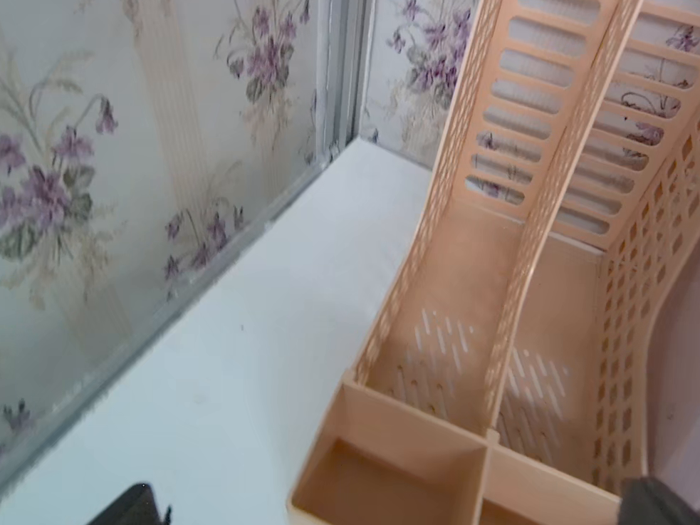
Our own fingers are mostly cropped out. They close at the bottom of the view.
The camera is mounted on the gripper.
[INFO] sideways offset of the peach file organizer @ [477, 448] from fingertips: 4.1 cm right
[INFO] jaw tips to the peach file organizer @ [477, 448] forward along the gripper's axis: 10.7 cm
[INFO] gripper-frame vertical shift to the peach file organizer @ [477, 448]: 11.3 cm down
